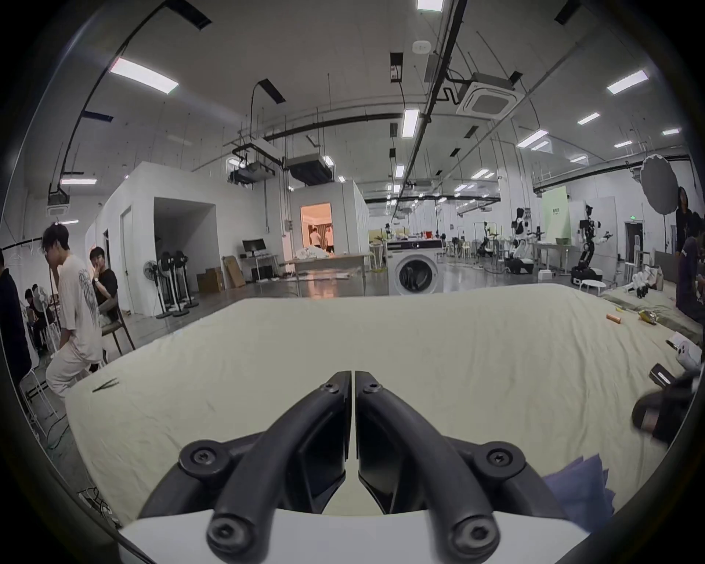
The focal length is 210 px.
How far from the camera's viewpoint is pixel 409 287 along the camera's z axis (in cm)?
214.9

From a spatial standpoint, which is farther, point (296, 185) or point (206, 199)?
point (296, 185)

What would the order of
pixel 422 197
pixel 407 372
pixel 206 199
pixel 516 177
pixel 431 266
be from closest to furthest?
pixel 407 372 < pixel 431 266 < pixel 206 199 < pixel 516 177 < pixel 422 197

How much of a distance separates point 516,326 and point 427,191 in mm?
8141

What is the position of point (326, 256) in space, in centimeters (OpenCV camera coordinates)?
(-28.6, -28.6, 225.5)

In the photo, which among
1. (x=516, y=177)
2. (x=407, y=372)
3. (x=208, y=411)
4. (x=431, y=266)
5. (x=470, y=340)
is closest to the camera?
(x=208, y=411)

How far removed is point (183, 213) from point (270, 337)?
19.480 feet

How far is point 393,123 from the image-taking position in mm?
5760

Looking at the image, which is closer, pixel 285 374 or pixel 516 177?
pixel 285 374

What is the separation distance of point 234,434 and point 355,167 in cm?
876.8

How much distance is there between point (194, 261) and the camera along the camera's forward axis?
4.74m

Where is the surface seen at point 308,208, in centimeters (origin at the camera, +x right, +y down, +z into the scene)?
(-158.5, -263.7, 702.4)

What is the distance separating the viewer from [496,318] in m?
0.60

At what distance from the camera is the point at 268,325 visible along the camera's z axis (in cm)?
72.3

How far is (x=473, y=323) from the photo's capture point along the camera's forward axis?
23.18 inches

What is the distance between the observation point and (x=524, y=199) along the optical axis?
493.9 cm

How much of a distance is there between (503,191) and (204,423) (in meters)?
8.14

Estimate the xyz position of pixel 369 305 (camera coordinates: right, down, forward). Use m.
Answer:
(0.074, 0.100, 0.907)

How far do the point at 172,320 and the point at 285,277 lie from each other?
151.00 inches

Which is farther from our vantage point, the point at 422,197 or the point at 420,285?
the point at 422,197

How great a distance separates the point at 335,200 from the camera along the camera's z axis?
261.02 inches

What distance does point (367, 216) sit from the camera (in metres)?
7.69

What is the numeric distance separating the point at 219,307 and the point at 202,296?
168.8 centimetres
